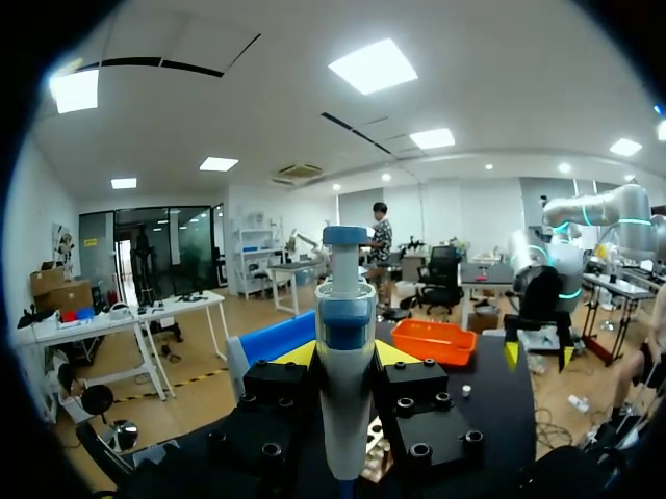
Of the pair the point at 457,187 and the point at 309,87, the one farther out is the point at 457,187.
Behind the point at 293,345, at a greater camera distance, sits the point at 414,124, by 6.5 ft.
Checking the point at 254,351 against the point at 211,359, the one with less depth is the point at 254,351.
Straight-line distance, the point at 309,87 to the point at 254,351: 7.3 ft.
